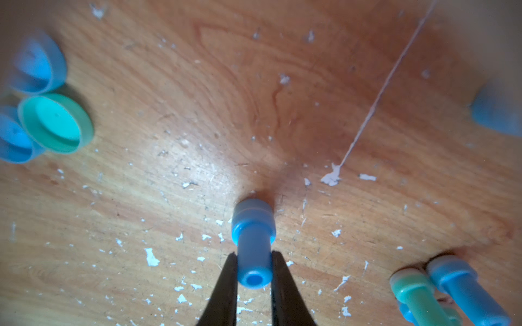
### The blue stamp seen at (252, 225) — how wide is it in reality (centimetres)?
Probably around 2.0 cm.

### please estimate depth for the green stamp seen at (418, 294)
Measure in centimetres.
It's 13.0 cm away.

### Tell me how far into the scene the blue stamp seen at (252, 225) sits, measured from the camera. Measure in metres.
0.099 m, roughly.

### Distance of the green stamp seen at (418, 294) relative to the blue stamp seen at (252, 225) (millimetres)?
134 mm

